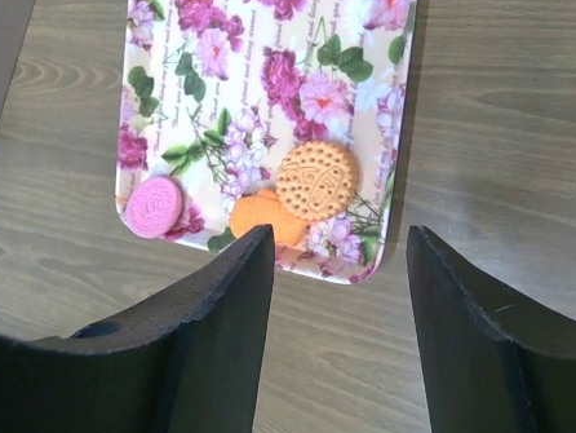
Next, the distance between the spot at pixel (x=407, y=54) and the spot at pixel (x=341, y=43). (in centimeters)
4.8 centimeters
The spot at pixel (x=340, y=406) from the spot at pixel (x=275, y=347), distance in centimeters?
5.6 centimeters
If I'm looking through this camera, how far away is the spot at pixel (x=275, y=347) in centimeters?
33.9 centimeters
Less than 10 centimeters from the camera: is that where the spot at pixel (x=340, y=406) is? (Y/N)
N
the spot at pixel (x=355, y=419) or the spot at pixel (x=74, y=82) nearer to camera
the spot at pixel (x=355, y=419)
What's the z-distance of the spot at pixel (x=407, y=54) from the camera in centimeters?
25.8 centimeters
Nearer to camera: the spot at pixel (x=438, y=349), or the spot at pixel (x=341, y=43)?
the spot at pixel (x=438, y=349)
